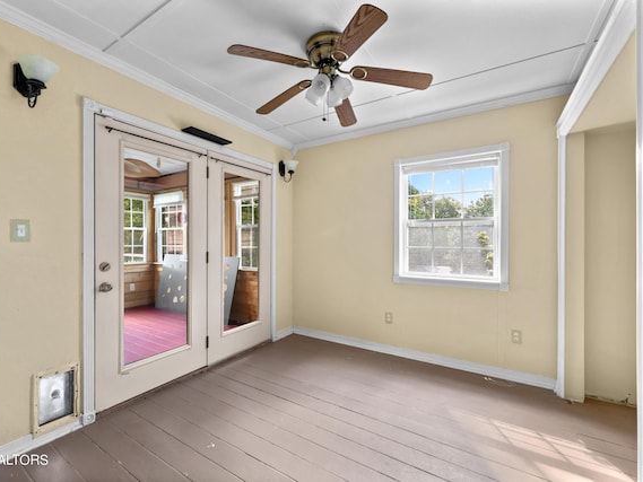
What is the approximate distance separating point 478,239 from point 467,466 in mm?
1975

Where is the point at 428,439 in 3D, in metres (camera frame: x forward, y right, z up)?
(2.05, 0.69, -1.28)

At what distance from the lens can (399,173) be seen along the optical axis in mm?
3434

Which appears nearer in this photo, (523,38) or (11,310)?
(11,310)

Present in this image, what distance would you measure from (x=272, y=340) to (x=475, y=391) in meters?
2.22

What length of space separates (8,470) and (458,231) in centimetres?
373

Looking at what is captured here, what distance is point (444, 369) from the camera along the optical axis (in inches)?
123

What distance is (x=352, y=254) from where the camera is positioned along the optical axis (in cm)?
376

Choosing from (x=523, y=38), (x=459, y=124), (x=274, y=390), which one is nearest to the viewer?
(x=523, y=38)

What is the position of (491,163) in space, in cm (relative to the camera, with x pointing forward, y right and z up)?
(305, 160, 74)

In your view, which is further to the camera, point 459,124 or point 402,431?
point 459,124

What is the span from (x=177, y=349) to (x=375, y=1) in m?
2.95

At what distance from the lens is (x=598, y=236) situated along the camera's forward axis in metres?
2.63

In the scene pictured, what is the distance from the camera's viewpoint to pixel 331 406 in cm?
242

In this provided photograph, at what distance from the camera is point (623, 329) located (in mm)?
2577

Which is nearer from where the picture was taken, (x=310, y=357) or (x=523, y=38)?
(x=523, y=38)

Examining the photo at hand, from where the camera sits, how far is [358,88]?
8.82 feet

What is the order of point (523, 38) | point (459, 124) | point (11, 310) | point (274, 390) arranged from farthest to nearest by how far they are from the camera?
point (459, 124) > point (274, 390) > point (523, 38) > point (11, 310)

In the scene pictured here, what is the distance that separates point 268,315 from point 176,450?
201 cm

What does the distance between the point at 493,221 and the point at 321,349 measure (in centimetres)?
224

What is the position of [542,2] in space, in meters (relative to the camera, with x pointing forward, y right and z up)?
(1.77, 1.21, 1.31)

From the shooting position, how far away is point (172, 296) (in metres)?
2.94

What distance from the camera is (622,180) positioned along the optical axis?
255 centimetres
